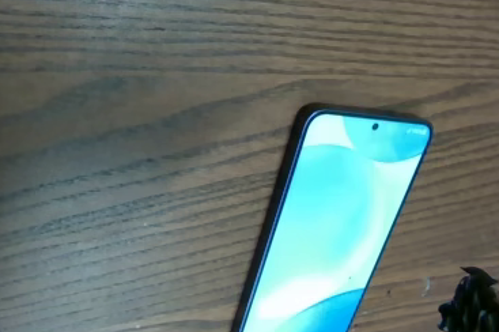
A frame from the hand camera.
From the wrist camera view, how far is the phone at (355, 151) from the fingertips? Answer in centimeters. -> 13.2 cm
